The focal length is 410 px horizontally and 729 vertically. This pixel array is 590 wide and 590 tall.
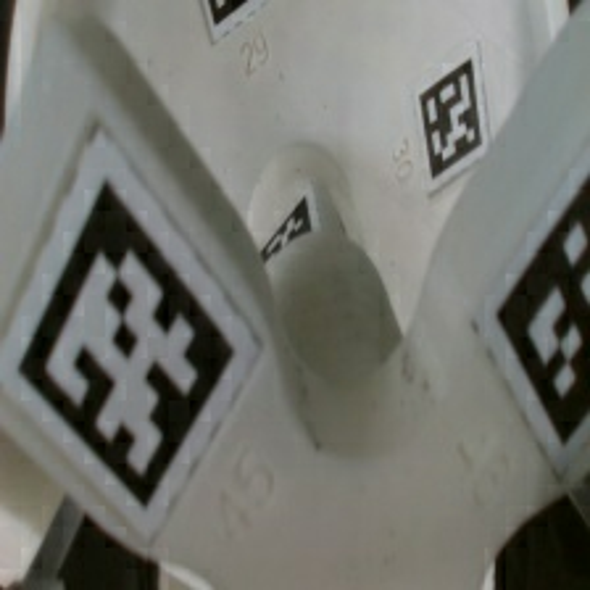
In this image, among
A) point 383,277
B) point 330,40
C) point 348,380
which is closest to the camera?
point 348,380

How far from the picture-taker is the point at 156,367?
0.054 m

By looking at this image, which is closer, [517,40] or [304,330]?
[304,330]

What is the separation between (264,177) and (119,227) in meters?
0.113

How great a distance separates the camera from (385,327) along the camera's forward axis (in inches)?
3.49

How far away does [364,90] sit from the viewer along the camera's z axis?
0.514 feet

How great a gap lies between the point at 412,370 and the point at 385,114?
10.6cm

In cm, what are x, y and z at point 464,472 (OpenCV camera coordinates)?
(2.5, 1.6, 6.4)

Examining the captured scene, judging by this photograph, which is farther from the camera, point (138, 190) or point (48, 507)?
point (48, 507)

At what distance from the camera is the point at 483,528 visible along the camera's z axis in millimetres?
67

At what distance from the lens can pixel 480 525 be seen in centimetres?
6.7

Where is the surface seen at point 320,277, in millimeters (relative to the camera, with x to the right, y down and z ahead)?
(5, -2, 93)

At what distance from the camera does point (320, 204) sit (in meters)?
0.118

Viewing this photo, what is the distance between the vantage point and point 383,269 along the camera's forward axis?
17.4 centimetres

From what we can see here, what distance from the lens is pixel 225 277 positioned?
5.3cm

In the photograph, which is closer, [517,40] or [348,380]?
[348,380]

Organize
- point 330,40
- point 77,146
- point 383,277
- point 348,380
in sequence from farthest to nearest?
point 383,277 > point 330,40 > point 348,380 > point 77,146

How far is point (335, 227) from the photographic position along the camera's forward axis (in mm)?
110

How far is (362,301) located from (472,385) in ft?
0.107

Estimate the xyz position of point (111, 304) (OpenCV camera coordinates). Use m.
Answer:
(-0.023, 0.001, 0.052)

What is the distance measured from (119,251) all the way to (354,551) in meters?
0.042

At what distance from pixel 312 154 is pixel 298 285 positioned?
74mm
